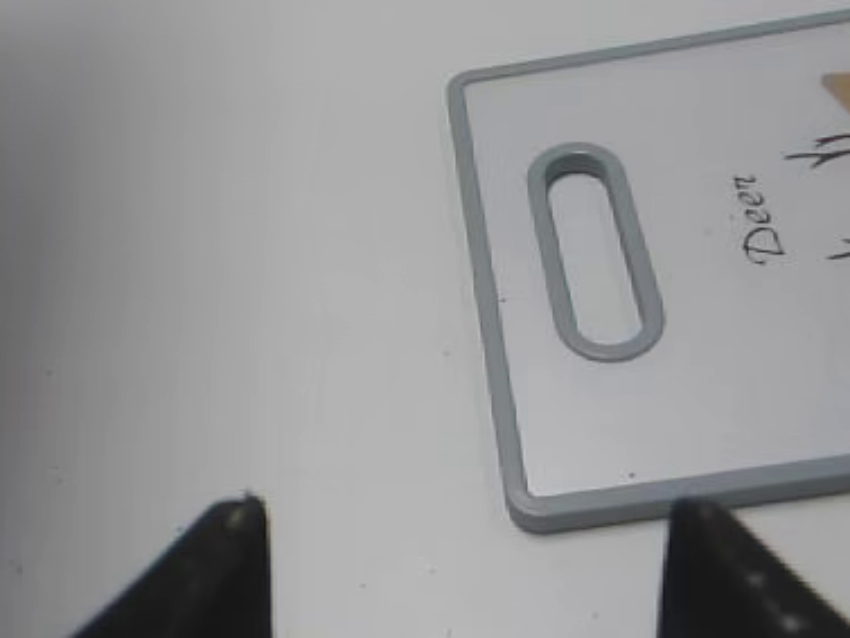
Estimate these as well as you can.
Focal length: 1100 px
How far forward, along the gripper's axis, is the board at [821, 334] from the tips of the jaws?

Roughly 0.259 meters.

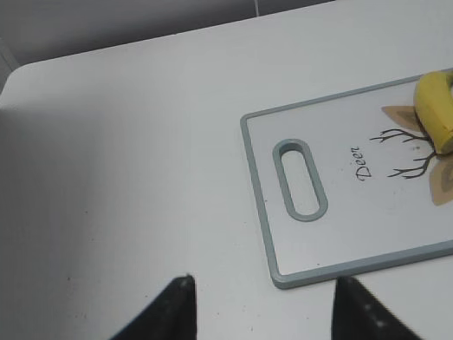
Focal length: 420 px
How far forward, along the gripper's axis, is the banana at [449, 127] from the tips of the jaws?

Roughly 0.298 meters.

